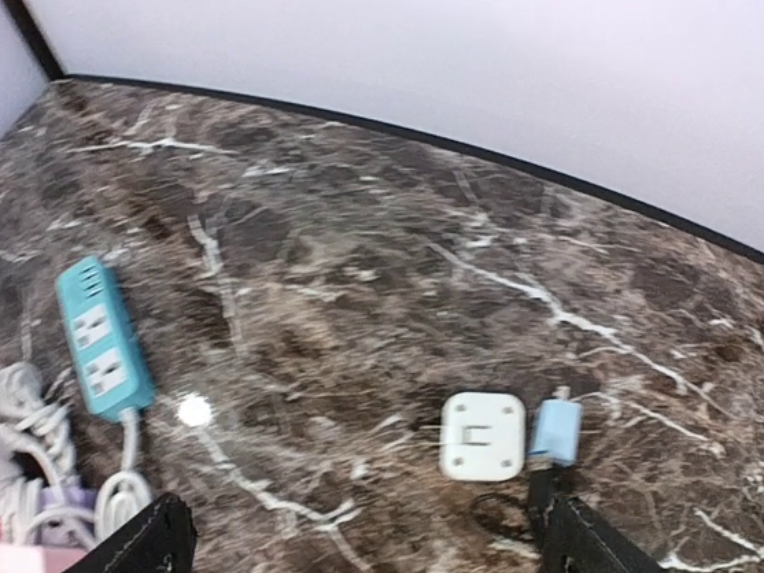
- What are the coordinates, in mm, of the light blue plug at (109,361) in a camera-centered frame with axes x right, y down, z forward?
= (-216, 61, 348)
